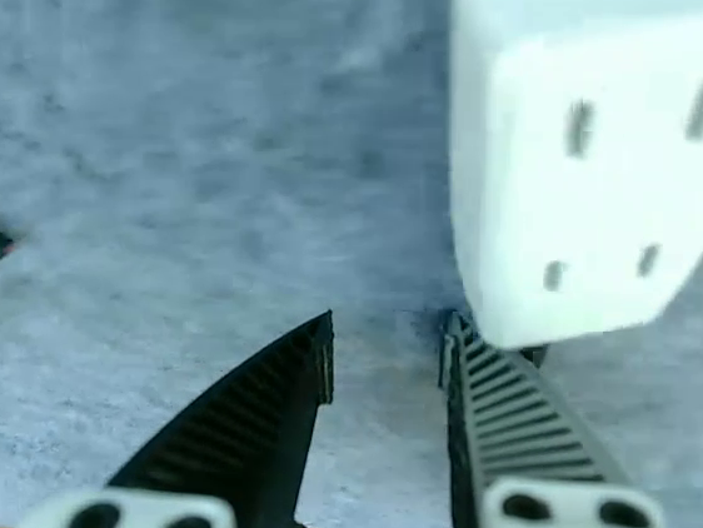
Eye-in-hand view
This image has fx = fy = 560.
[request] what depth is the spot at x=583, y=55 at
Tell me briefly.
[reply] Roughly 60 mm.
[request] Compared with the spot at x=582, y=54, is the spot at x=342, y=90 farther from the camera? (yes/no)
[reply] yes
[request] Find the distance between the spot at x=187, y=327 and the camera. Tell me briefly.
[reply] Somewhere near 147 mm.
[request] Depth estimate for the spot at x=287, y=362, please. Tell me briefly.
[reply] About 112 mm from the camera.
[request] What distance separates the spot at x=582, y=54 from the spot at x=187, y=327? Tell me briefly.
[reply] It comes to 116 mm.
